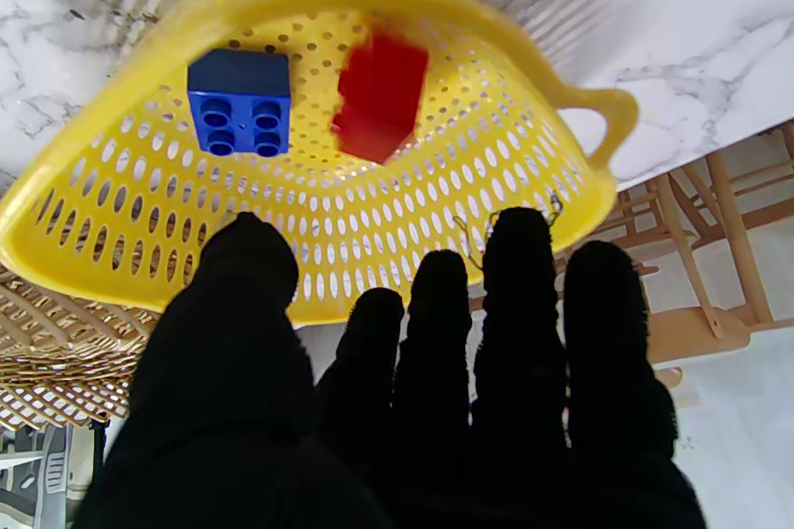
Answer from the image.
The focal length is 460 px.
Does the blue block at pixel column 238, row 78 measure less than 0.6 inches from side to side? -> Nope.
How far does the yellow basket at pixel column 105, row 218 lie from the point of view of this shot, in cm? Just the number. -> 15.5
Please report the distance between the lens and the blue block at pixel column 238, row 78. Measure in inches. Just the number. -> 5.7
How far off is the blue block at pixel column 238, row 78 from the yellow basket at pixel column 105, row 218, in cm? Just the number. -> 6.7
